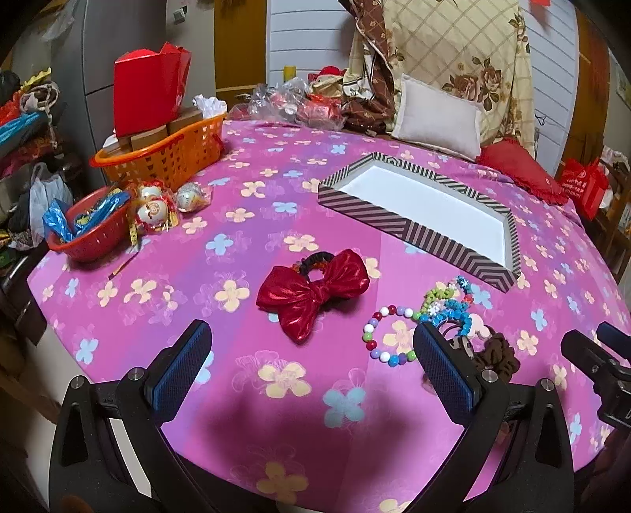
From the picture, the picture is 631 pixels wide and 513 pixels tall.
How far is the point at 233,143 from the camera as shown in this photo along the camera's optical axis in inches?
23.76

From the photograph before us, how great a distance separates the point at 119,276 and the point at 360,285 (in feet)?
1.03

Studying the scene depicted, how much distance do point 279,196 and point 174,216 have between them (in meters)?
0.18

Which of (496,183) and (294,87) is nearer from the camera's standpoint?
(496,183)

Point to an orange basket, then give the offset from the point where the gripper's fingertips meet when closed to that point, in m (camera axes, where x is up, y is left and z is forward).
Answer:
(165, 157), offset (0.218, 0.266, 0.228)

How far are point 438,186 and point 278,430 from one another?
0.50m

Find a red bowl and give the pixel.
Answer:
(91, 233)

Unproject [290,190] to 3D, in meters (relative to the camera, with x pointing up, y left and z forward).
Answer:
(0.121, 0.038, 0.421)

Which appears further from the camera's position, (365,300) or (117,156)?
(117,156)

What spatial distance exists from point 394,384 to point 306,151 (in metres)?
0.55

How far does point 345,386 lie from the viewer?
0.610ft

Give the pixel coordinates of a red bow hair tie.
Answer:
(311,292)

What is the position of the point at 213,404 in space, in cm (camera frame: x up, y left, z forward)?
(-12.4, 8.3, 16.6)

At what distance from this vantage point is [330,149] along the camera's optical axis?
602 millimetres

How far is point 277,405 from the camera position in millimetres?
172

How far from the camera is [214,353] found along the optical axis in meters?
0.20

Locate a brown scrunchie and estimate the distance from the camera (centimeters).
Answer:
(497, 355), 17.6 centimeters

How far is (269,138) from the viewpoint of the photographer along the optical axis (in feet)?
2.15

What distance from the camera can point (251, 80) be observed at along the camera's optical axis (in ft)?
3.46

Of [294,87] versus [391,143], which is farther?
[294,87]

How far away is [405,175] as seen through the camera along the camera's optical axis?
484 mm

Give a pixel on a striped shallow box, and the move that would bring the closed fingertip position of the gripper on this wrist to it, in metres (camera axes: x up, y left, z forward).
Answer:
(417, 233), offset (0.068, -0.143, 0.176)

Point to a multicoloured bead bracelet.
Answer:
[389,336]
